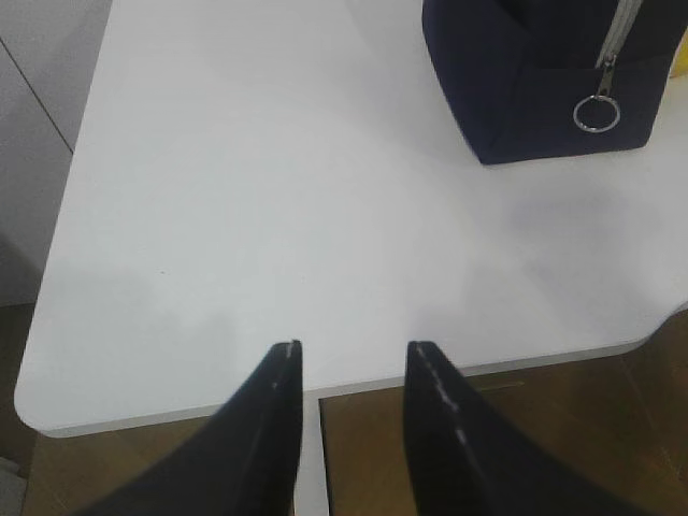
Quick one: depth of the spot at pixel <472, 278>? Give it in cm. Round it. It's about 35 cm away.
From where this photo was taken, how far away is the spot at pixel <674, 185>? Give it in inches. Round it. I'd say 16 in.
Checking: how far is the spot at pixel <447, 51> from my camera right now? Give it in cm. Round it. It's about 43 cm away.
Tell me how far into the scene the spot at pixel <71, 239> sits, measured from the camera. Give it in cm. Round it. Its depth is about 36 cm.
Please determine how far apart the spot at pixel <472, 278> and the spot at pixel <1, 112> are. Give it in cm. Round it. The distance is about 70 cm.
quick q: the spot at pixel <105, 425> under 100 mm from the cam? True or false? False
